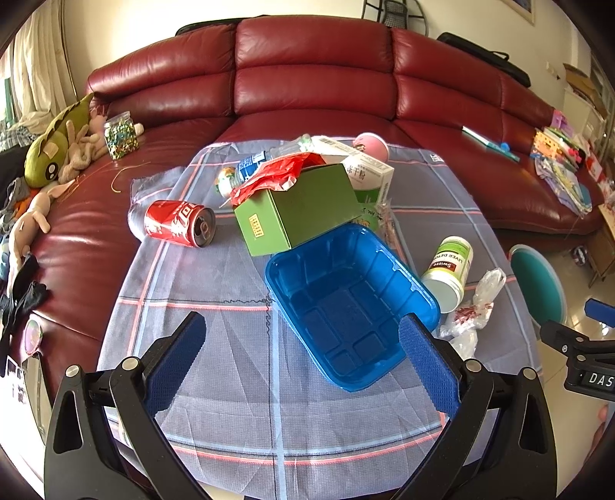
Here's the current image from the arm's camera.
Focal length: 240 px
<question>For this image, is the white carton at (368, 172) less than 66 centimetres away from the camera? Answer yes or no.</question>
<answer>Yes</answer>
<question>hey which is further back, the jar at (121, 134) or the plaid cloth at (230, 345)</question>
<answer>The jar</answer>
<question>Let me know the depth of the white supplement bottle at (449, 273).</question>
<answer>Around 21.1 centimetres</answer>
<question>between the red wrapper at (273, 174) and the red leather sofa at (314, 84) which is further from camera</question>
<answer>The red leather sofa</answer>
<question>Which is the closer of the two, the green box at (300, 210) or the blue plastic tray at (350, 304)?</question>
<answer>The green box</answer>
<question>For the red can at (179, 223) and the surface at (334, 399), which is farther from the camera?</question>
<answer>The red can at (179, 223)</answer>
